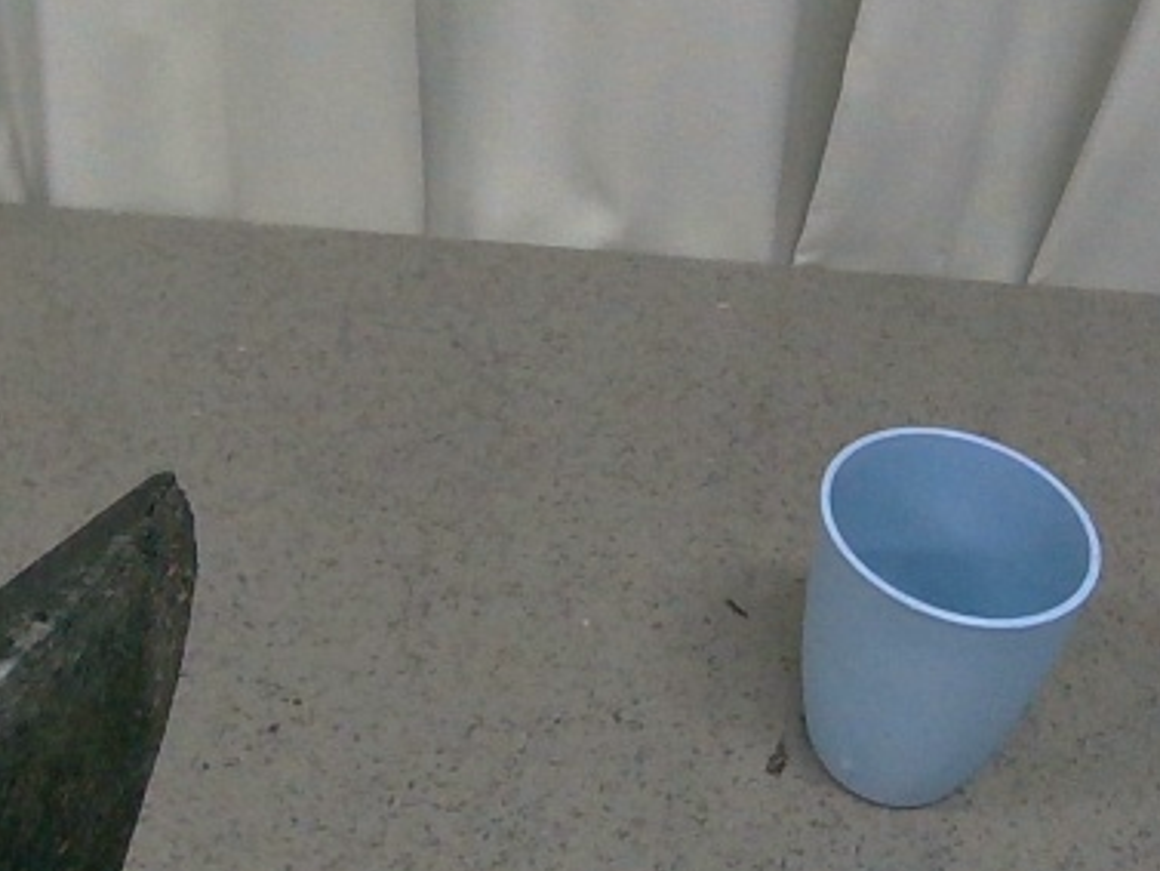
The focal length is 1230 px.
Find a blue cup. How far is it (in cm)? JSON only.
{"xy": [958, 561], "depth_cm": 39.9}
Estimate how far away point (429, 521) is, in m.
0.484
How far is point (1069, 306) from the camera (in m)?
0.645
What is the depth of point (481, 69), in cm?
62.1
